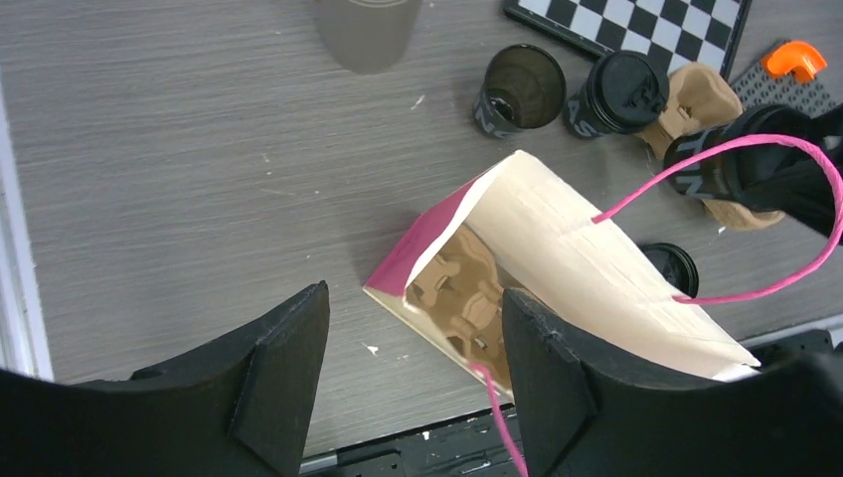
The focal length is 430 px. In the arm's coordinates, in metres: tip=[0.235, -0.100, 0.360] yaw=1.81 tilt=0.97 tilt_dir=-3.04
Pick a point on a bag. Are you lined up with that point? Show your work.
Bag: at (516, 233)
Where the gripper would land, going straight down: (361, 283)
Error right in the picture ≈ 0.117 m
Error up in the picture ≈ 0.041 m
Picture right, in the arm's axes = (cos(yaw), sin(yaw)) = (cos(1.81), sin(1.81)) = (-0.237, 0.972)
Picture up, in the arm's axes = (-sin(yaw), cos(yaw)) = (-0.972, -0.237)
Move = error right · picture right + error up · picture up = 0.117 · (-0.237, 0.972) + 0.041 · (-0.972, -0.237) = (-0.068, 0.104) m
New position = tip + move = (0.235, -0.100) + (-0.068, 0.104) = (0.167, 0.004) m
Distance to move = √((-0.068)² + 0.104²) = 0.124 m
Lined up (within 0.02 m)? 0.124 ≥ 0.02, so no
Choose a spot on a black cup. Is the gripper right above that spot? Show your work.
Black cup: at (522, 91)
Where the gripper would land, going straight down: (361, 283)
Error right in the picture ≈ 0.183 m
Error up in the picture ≈ 0.222 m
Picture right, in the arm's axes = (cos(yaw), sin(yaw)) = (cos(1.81), sin(1.81)) = (-0.237, 0.972)
Picture up, in the arm's axes = (-sin(yaw), cos(yaw)) = (-0.972, -0.237)
Move = error right · picture right + error up · picture up = 0.183 · (-0.237, 0.972) + 0.222 · (-0.972, -0.237) = (-0.259, 0.125) m
New position = tip + move = (0.235, -0.100) + (-0.259, 0.125) = (-0.024, 0.025) m
Distance to move = √((-0.259)² + 0.125²) = 0.288 m
Lined up (within 0.02 m)? 0.288 ≥ 0.02, so no
